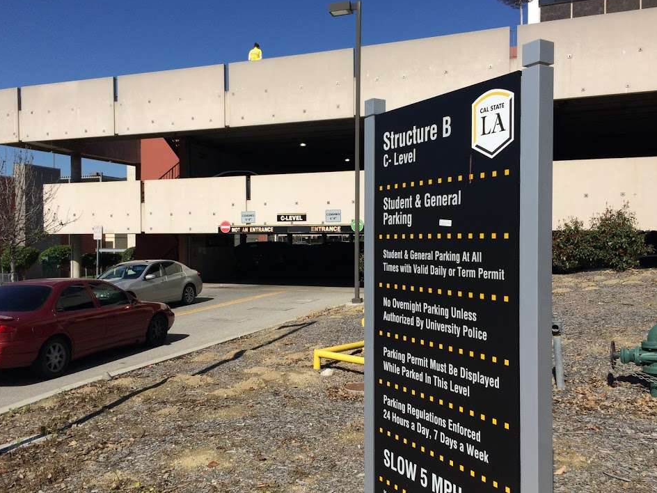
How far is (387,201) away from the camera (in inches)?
120

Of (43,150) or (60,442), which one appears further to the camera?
(43,150)

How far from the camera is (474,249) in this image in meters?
2.44

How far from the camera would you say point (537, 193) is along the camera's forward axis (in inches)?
85.7

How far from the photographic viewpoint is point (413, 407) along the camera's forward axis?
2.83 meters

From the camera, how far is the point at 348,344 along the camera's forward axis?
927 cm

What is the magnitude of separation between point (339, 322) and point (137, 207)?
16.8 meters

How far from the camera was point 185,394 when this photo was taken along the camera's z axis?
24.0 feet

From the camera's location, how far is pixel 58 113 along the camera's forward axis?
27.0 m

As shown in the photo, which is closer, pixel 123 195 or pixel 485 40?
pixel 485 40

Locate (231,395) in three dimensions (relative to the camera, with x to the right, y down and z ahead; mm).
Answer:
(-1250, 1912, 7220)

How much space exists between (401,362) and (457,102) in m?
1.32

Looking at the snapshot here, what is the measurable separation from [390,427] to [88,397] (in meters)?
5.62

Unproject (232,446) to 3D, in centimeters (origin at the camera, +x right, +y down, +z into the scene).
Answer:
(-93, 195, 547)

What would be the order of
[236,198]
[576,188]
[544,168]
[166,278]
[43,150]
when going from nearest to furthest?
[544,168], [166,278], [576,188], [236,198], [43,150]

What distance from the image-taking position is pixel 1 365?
818cm

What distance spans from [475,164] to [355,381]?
5721 mm

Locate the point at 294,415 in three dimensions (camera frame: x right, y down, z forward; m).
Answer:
(-0.38, 1.91, 6.34)

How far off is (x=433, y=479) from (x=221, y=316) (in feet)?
43.9

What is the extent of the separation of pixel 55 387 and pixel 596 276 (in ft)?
49.1

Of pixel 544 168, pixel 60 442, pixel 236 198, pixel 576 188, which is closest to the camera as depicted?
pixel 544 168

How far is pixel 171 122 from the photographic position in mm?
25534

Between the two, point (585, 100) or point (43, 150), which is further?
point (43, 150)
